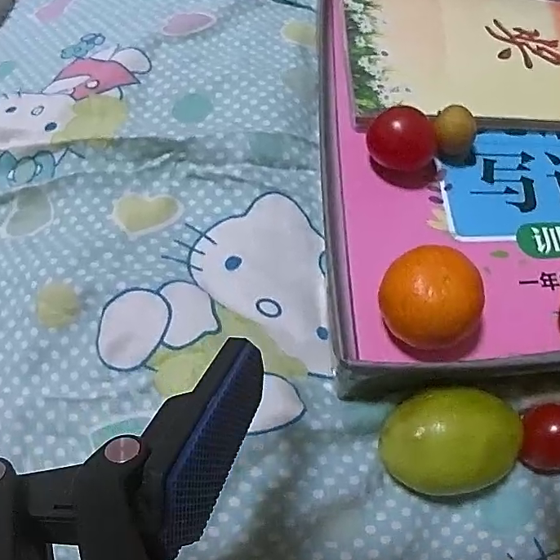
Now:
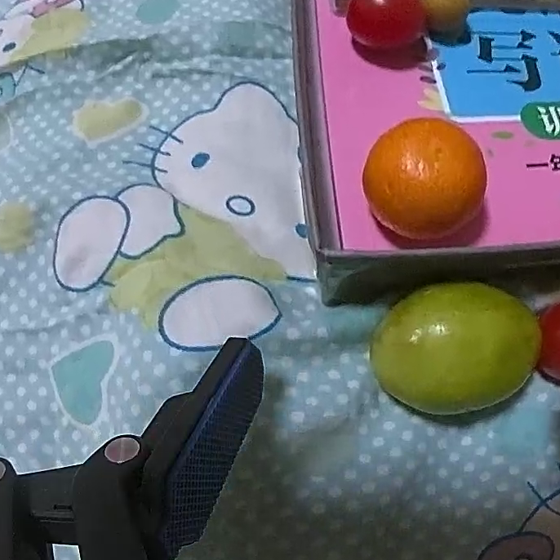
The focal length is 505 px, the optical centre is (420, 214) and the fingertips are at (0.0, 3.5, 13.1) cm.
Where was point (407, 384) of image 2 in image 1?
[409, 470]
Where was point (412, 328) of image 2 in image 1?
[416, 425]
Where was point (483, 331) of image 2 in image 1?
[475, 429]
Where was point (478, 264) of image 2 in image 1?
[474, 373]
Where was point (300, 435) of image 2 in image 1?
[319, 508]
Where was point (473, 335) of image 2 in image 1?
[466, 433]
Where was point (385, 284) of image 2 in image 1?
[394, 386]
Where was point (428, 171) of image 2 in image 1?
[436, 295]
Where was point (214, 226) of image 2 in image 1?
[246, 326]
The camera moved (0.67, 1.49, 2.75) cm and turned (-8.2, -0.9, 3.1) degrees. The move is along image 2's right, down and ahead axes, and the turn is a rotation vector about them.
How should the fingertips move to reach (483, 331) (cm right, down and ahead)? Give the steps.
Same point in image 1: (475, 429)
Lens distortion: too large to triangulate
Estimated depth ≈ 13.3 cm
Right of the camera = (x - centre x) × depth / focal length = (483 - 420) × 13.3 / 505 = 1.7 cm
Down from the camera = (y - centre y) × depth / focal length = (331 - 214) × 13.3 / 505 = 3.1 cm
Offset = (right, down, depth) - fingertips = (1.7, 3.1, 13.3) - (0.0, 3.5, 13.1) = (1.7, -0.4, 0.2) cm
If I closed now, would that point be between the fingertips? yes
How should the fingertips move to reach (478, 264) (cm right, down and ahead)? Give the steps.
Same point in image 1: (474, 373)
Lens distortion: too large to triangulate
Estimated depth ≈ 14.5 cm
Right of the camera = (x - centre x) × depth / focal length = (478 - 420) × 14.5 / 505 = 1.7 cm
Down from the camera = (y - centre y) × depth / focal length = (264 - 214) × 14.5 / 505 = 1.4 cm
Offset = (right, down, depth) - fingertips = (1.7, 1.4, 14.5) - (0.0, 3.5, 13.1) = (1.7, -2.1, 1.4) cm
If I closed now, would that point be between the fingertips? no
